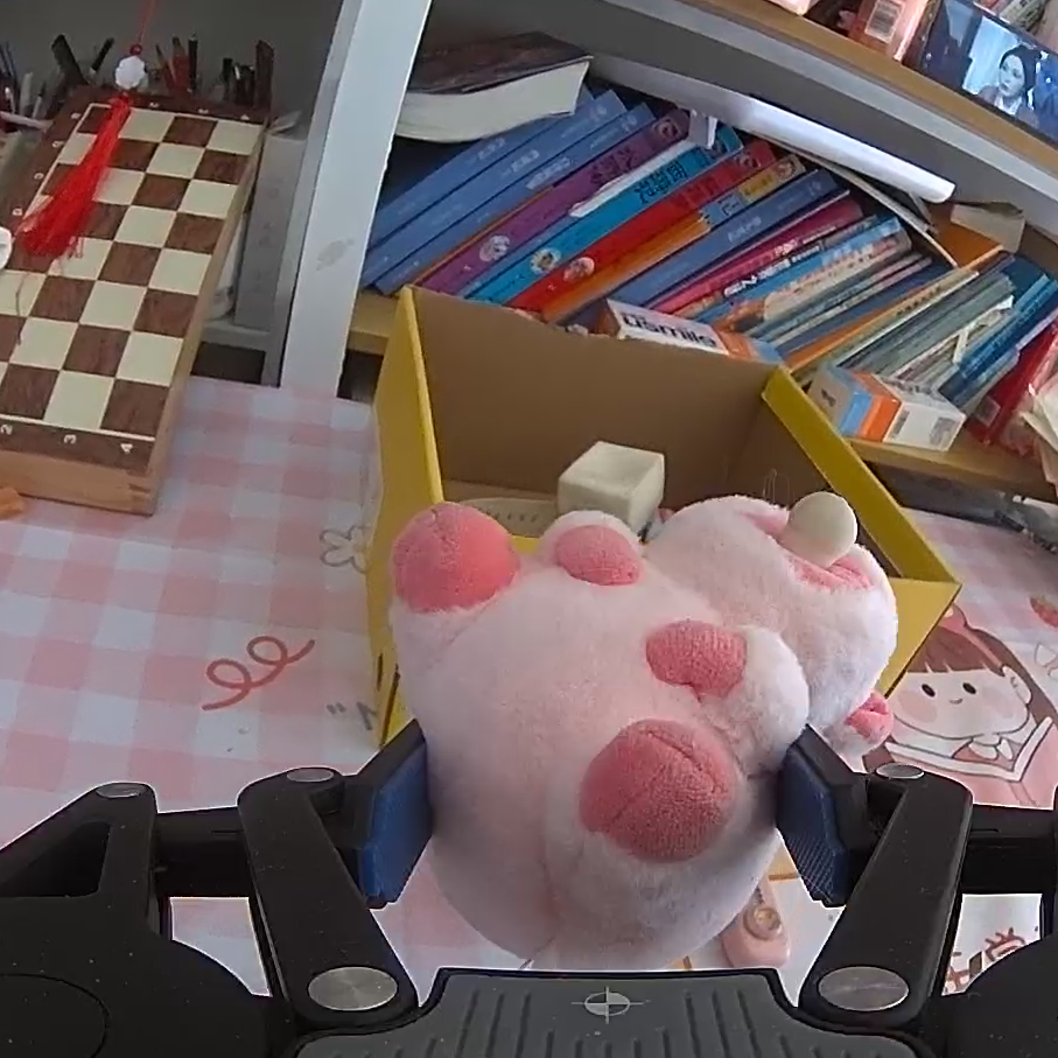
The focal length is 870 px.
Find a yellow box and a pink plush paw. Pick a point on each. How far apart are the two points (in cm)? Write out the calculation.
Yellow box: at (489, 399), depth ≈ 49.3 cm
Pink plush paw: at (664, 784), depth ≈ 11.1 cm
Difference in the image plane ≈ 13.1 cm
Depth difference = 49.3 − 11.1 = 38.2 cm
Straight-line distance = √(difference in the image plane² + depth difference²) = √(13.1² + 38.2²) = 40.4 cm
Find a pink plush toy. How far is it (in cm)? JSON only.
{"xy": [611, 720], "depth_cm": 11.8}
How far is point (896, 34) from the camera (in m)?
0.512
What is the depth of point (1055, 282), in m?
0.748
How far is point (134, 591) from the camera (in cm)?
35.9
